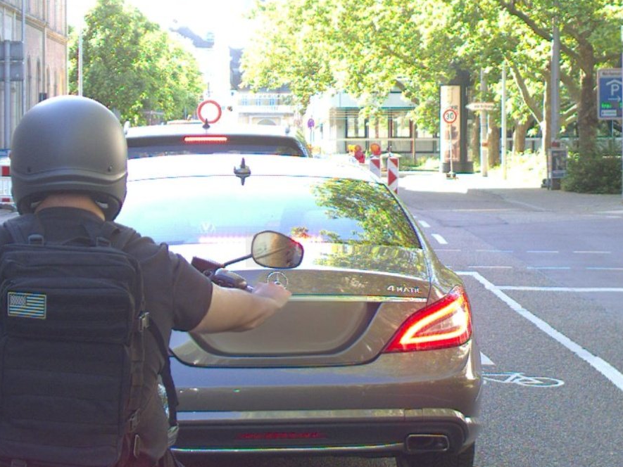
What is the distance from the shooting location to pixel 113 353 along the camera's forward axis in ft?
16.0

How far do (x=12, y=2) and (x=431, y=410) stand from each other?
65.7 metres

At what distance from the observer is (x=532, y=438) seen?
12311mm

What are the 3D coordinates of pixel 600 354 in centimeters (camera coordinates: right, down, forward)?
(205, 85, 1711)

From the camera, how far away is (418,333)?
29.4 feet

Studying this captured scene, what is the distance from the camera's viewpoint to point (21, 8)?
75.6 metres

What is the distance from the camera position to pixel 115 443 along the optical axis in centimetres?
488

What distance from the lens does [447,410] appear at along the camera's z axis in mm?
9173

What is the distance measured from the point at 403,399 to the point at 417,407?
2.3 inches

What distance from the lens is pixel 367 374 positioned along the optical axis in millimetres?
9176

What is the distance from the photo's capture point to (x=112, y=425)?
16.1 ft

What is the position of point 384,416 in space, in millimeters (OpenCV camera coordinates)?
(276, 684, 9128)

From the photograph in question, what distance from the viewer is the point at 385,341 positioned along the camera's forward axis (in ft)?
30.2

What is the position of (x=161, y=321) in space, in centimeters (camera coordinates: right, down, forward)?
(-32, 18, 508)
